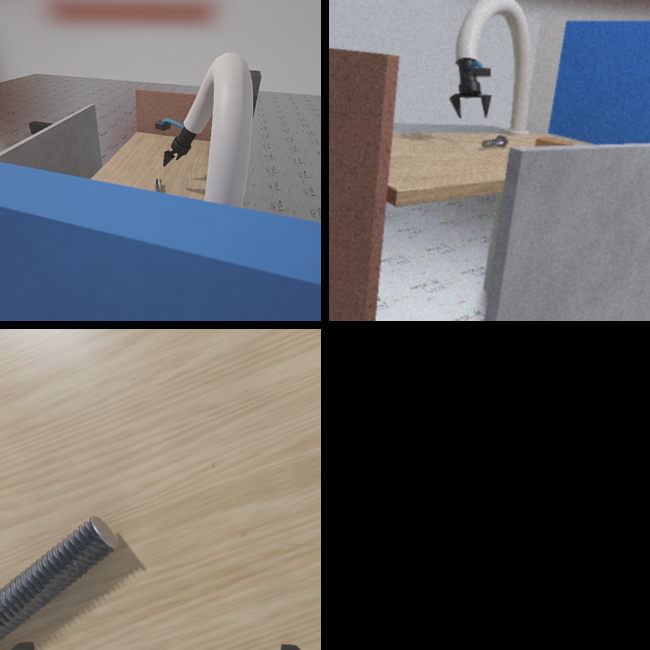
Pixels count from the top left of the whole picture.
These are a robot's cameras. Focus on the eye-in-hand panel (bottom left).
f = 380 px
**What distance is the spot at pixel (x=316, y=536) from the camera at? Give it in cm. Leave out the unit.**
18.9

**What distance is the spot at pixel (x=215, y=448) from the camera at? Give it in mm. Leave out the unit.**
194

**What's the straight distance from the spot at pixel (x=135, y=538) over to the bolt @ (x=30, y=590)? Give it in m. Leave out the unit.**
0.056

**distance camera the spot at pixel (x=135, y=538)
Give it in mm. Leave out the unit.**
198

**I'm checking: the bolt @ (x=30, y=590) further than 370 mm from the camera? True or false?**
false

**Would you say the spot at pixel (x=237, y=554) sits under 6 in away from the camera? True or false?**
false

